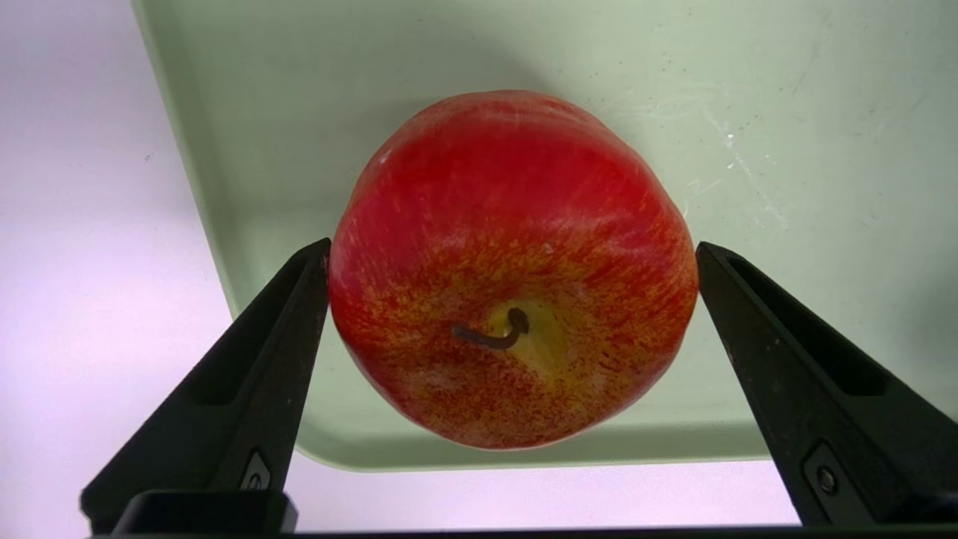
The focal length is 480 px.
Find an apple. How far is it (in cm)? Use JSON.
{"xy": [513, 275], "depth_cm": 8.3}
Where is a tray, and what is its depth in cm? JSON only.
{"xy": [780, 99], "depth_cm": 13.5}
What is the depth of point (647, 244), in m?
0.084
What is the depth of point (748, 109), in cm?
13.6
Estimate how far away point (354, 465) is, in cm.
18.6
